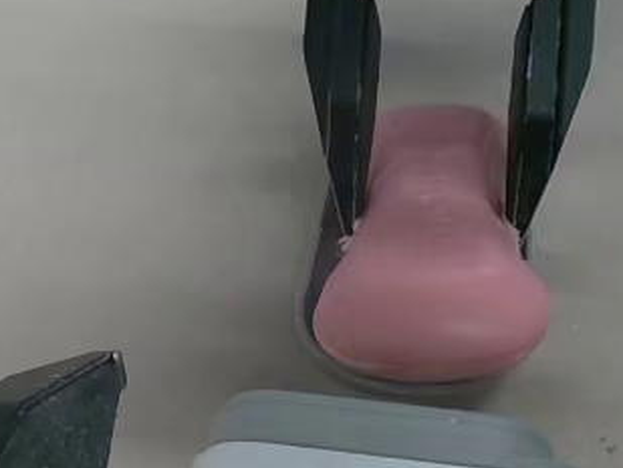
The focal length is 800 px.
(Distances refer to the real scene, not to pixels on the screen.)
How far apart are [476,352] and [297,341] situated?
5.1cm

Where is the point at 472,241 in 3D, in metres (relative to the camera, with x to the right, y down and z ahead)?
(0.033, 0.002, 0.163)

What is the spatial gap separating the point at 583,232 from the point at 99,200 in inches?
5.29

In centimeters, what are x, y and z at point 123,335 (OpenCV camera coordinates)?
(-4.6, 2.5, 19.5)

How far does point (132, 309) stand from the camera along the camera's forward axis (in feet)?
0.659

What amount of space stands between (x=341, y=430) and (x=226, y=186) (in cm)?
11.8

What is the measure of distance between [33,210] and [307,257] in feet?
0.262

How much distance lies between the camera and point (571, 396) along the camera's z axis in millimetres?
175

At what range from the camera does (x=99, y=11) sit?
300 millimetres

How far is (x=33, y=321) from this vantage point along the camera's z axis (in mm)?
200

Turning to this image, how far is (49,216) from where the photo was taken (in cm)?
22.6

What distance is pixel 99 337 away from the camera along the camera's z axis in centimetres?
19.5

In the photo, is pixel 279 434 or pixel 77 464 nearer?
pixel 77 464

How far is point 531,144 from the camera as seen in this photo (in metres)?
0.163

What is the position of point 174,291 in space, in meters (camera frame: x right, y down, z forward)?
(-0.035, 0.015, 0.205)

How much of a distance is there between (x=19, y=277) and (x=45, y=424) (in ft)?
0.470

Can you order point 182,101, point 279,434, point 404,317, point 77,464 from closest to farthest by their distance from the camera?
point 77,464 < point 279,434 < point 404,317 < point 182,101

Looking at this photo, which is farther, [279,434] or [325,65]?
[325,65]

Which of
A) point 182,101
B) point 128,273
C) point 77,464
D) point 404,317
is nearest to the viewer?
point 77,464

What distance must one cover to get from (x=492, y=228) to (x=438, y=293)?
2.2 centimetres

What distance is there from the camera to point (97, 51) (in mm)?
281

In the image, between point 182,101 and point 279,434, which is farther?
point 182,101

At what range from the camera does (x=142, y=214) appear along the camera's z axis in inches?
8.84
